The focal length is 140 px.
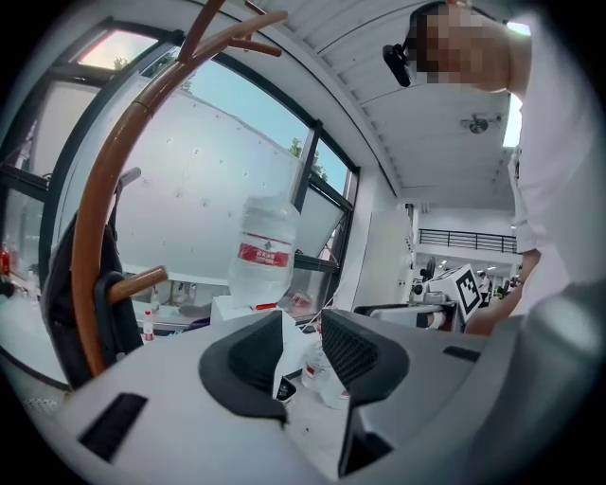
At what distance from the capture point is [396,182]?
210.1cm

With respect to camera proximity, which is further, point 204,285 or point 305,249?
point 305,249

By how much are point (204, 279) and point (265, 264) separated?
66.6cm

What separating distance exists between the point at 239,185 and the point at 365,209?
1.44 meters

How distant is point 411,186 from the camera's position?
220.0 centimetres

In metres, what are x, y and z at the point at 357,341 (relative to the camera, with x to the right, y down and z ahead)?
(0.028, 0.054, 0.064)

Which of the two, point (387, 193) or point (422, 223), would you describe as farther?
point (422, 223)

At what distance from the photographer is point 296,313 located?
1651mm

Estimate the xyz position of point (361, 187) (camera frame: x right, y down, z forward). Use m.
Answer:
(0.775, -0.719, 1.803)

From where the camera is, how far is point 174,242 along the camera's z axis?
70.7 cm

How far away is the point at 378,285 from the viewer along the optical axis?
1.37 metres

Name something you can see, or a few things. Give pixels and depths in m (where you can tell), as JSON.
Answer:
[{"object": "bottle", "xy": [265, 251], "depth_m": 0.504}, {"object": "rack", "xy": [90, 275]}, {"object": "black backpack", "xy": [58, 285]}]

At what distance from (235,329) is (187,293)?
115.9 centimetres

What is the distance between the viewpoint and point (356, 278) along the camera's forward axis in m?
1.55

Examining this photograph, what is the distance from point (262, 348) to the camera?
0.239 ft

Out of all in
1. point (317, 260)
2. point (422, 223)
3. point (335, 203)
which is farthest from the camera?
point (422, 223)

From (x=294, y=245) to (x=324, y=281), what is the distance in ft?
4.39

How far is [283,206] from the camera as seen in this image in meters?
0.54
